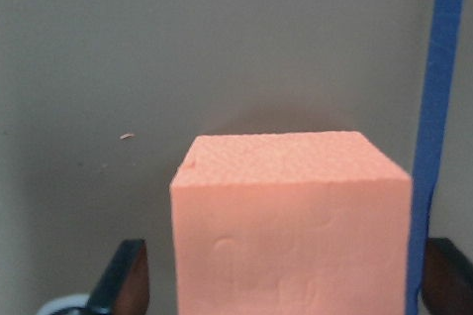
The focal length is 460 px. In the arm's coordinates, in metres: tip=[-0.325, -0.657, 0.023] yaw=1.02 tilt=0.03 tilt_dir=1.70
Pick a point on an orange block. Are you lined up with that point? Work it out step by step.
Orange block: pixel (292, 221)
Spot straight below the gripper: (284, 252)
Gap right in the image ≈ -0.001 m
Gap up in the image ≈ 0.029 m
Image right, in the arm's axes = (cos(yaw), sin(yaw)) = (cos(1.02), sin(1.02)) = (0.523, 0.852)
Image up, in the arm's axes = (-sin(yaw), cos(yaw)) = (-0.852, 0.523)
Move = gap right · image right + gap up · image up = -0.001 · (0.523, 0.852) + 0.029 · (-0.852, 0.523) = (-0.025, 0.014) m
Goal = tip + move = (-0.325, -0.657) + (-0.025, 0.014) = (-0.350, -0.643) m
Distance to move = √((-0.025)² + 0.014²) = 0.029 m
Lined up (within 0.02 m)? 0.029 ≥ 0.02, so no
